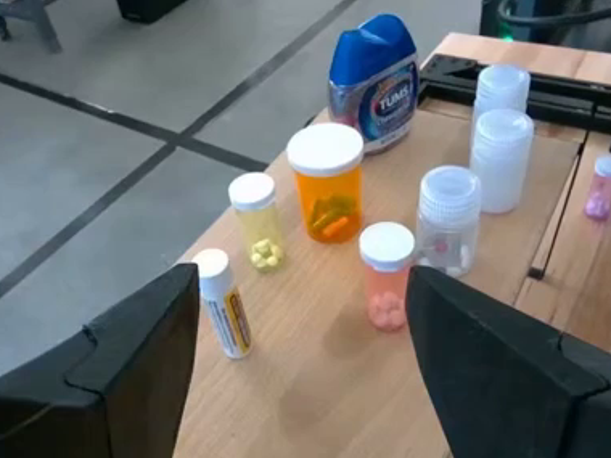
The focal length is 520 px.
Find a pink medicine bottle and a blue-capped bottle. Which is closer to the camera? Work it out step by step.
Pink medicine bottle: at (385, 241), depth ≈ 25.5 cm
Blue-capped bottle: at (375, 76), depth ≈ 35.7 cm
Depths: 25.5 < 35.7
Closer to the camera: pink medicine bottle
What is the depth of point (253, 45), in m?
2.751
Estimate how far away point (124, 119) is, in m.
2.430
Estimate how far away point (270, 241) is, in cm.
32.8
